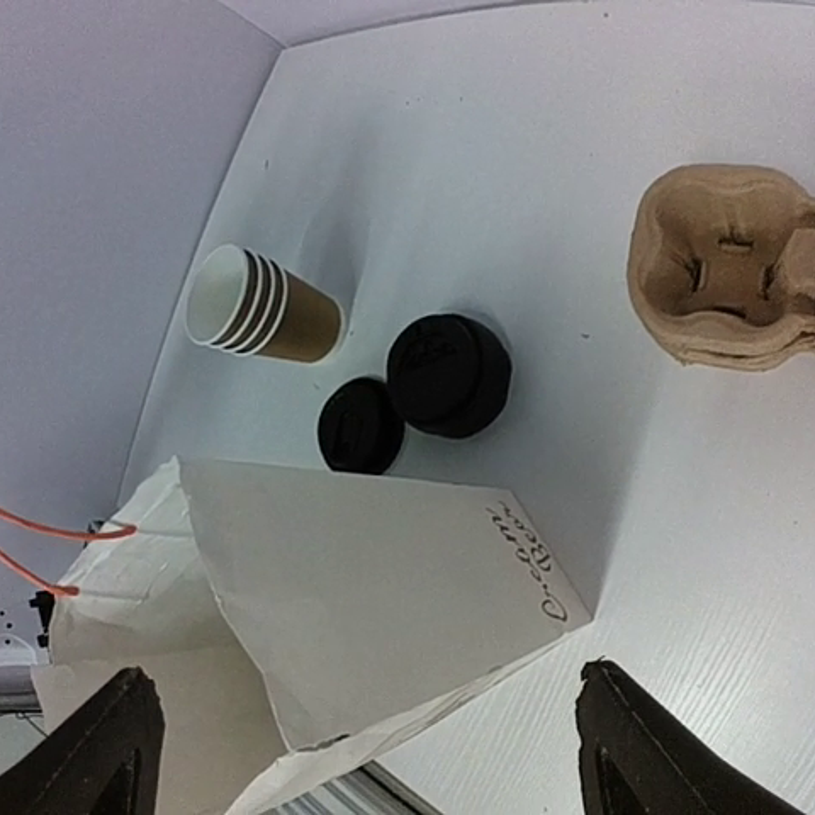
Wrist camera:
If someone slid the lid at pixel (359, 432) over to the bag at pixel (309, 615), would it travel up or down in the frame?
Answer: down
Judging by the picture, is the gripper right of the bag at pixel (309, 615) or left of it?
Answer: right
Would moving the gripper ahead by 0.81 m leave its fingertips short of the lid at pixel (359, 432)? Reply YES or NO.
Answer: NO.
